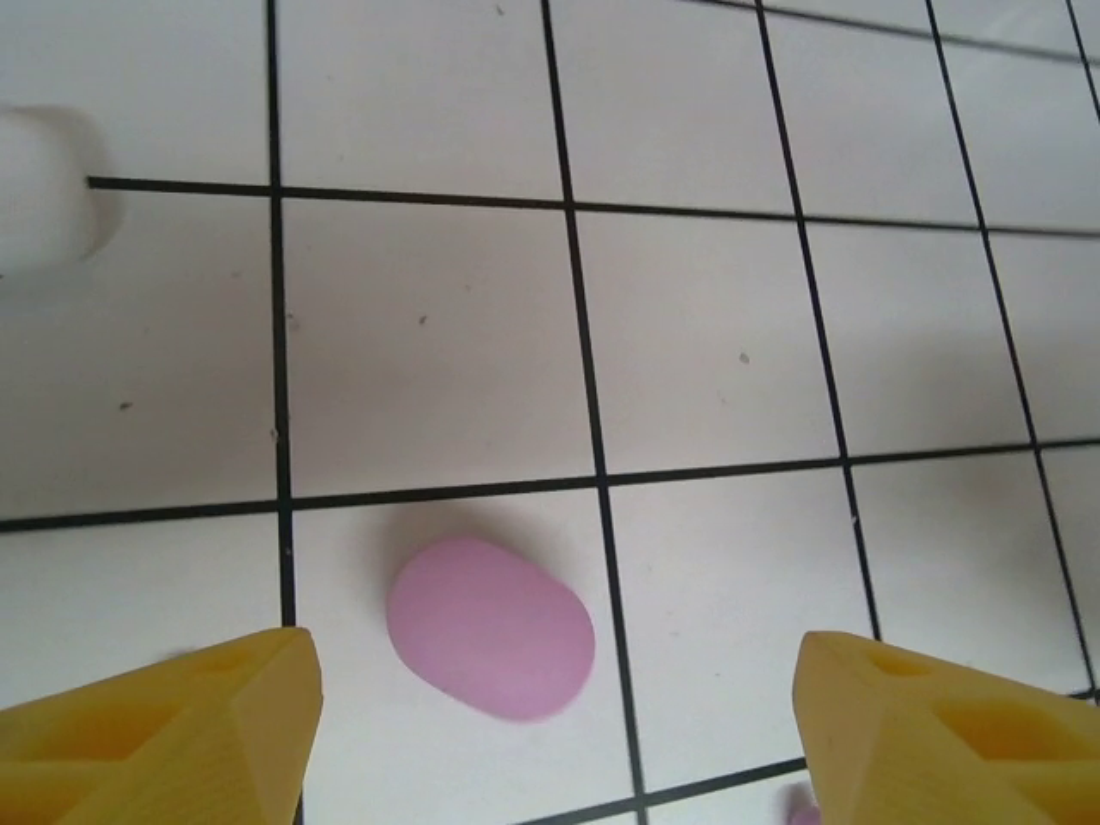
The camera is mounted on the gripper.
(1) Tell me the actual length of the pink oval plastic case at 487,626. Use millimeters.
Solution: 67
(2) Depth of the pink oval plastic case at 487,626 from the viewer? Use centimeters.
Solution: 20.7
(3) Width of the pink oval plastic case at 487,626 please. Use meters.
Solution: 0.045
